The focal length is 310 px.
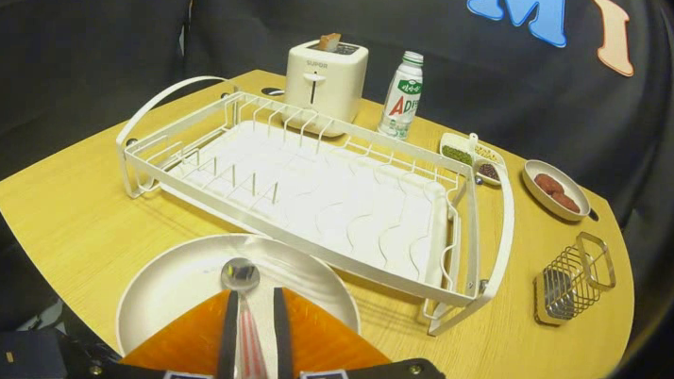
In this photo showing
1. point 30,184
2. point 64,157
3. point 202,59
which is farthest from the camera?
point 202,59

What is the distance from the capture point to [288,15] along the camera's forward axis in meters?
0.779

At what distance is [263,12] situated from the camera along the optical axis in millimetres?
783

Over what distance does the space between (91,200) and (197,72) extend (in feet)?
2.737

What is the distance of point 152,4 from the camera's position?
2.119ft

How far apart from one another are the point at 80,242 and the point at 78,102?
2.103 feet

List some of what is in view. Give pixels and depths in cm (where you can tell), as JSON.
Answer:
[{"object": "wire basket", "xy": [572, 281]}, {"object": "white plate", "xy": [177, 284], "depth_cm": 23.8}, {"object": "spoon", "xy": [245, 312]}, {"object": "empty white dish rack", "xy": [309, 195], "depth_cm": 41.5}]

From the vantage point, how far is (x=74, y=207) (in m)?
0.286

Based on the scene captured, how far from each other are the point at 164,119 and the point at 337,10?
0.602m

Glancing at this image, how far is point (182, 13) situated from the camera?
771mm

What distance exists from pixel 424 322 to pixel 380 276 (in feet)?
0.290

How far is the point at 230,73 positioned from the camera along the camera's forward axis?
92.6cm

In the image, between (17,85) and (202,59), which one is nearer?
(17,85)

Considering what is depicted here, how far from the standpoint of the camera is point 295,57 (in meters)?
0.472

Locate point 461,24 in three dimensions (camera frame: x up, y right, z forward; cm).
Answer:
(50.4, 38.3, 69.6)

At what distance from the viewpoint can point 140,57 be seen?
716 millimetres

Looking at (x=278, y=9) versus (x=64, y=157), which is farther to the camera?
(x=278, y=9)

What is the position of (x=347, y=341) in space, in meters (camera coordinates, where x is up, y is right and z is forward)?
(-0.064, 0.007, 0.101)
